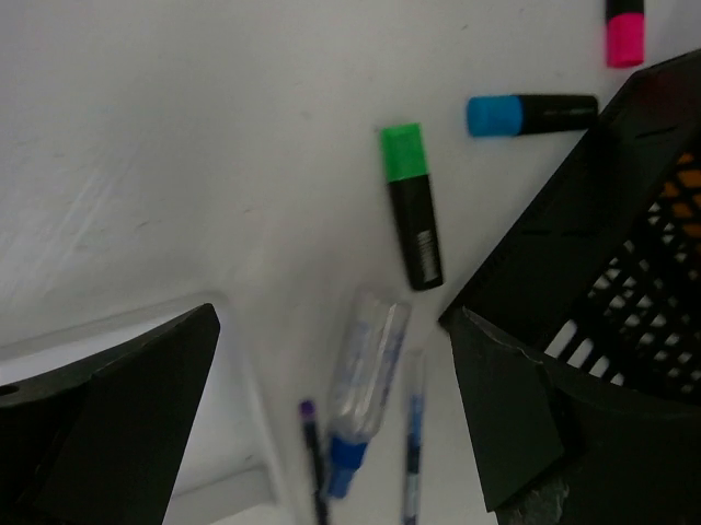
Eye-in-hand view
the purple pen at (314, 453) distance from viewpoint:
27cm.
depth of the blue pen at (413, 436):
29cm.
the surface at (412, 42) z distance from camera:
27cm.
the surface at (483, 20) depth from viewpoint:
28cm.
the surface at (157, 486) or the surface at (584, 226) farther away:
The surface at (584, 226).
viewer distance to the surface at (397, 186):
26cm.
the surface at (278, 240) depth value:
26cm.
